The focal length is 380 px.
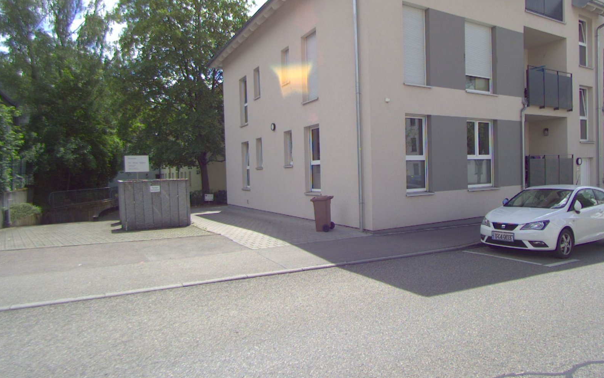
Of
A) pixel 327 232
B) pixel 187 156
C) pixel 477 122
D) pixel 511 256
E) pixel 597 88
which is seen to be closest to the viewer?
pixel 511 256

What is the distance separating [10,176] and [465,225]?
21.0 meters

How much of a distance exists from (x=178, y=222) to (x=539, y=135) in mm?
14192

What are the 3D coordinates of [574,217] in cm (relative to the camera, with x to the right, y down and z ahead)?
(568, 57, 763)

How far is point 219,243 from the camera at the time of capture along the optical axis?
8.19m

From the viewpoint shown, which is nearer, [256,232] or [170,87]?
[256,232]

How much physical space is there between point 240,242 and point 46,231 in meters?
6.53

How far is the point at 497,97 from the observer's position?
475 inches

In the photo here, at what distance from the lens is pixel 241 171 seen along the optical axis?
18.4 m

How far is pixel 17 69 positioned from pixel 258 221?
2637 cm

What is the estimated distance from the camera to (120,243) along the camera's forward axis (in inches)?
327

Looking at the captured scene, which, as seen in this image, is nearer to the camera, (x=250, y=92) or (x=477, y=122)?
(x=477, y=122)

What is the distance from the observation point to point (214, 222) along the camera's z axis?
40.0 ft

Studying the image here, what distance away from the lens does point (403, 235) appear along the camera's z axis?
9312mm

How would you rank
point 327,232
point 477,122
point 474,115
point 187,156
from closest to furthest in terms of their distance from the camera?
1. point 327,232
2. point 474,115
3. point 477,122
4. point 187,156

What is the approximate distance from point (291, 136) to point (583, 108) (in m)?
12.3

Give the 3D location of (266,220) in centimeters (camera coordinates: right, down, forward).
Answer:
(-112, 96, 1194)

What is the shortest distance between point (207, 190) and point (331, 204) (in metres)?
16.1

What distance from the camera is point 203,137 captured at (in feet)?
74.5

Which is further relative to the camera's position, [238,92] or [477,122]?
[238,92]

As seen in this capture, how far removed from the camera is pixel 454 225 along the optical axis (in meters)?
10.5

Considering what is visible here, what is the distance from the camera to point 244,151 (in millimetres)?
18349

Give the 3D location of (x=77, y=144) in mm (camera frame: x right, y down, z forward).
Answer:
(-14100, -2684, 24269)
